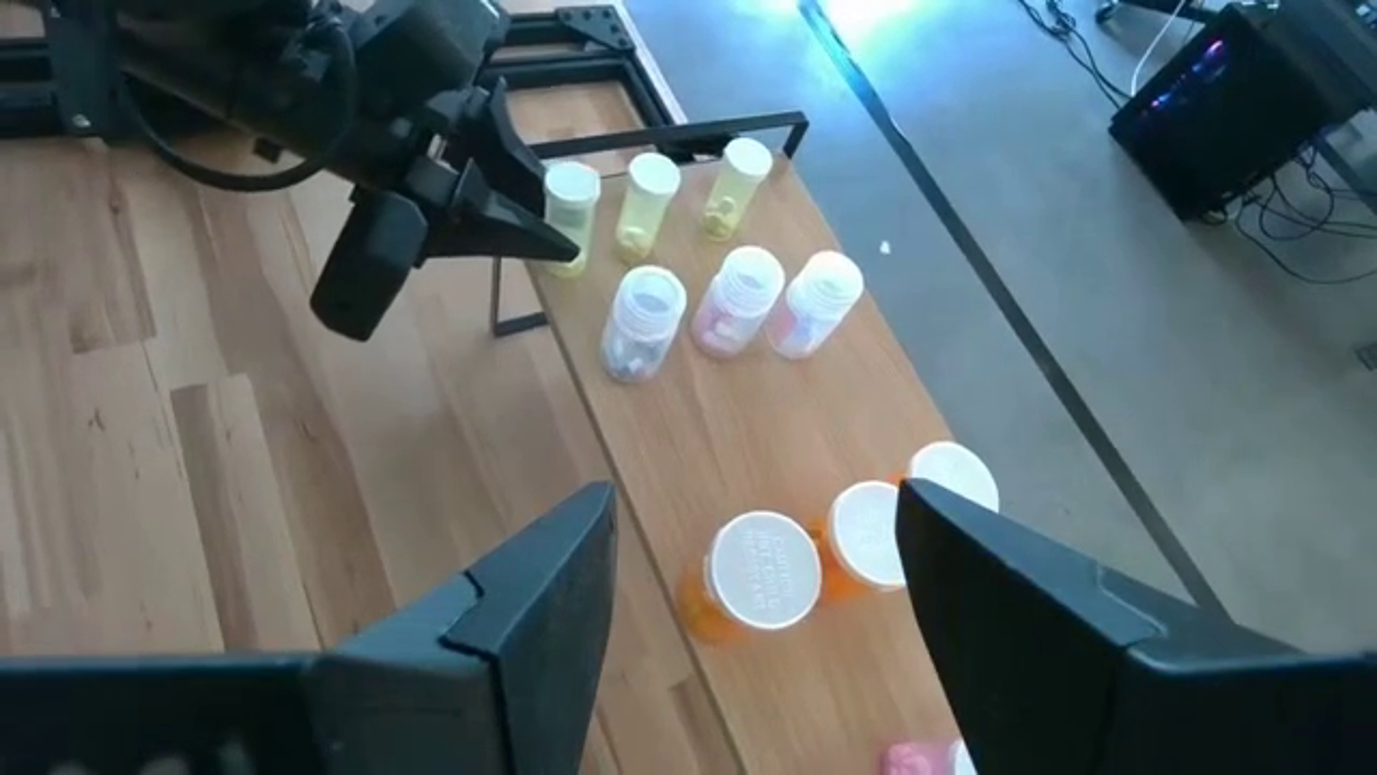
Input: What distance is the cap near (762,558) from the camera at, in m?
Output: The cap near (762,558) sits about 0.270 meters away.
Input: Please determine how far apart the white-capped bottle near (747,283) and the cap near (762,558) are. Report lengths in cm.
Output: approx 13.7 centimeters
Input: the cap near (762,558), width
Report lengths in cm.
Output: 4.6 centimeters or so.
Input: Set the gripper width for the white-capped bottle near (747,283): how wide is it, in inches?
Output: I'd put it at 1.2 inches.
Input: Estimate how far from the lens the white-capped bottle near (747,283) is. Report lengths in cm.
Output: Roughly 34.1 centimeters.
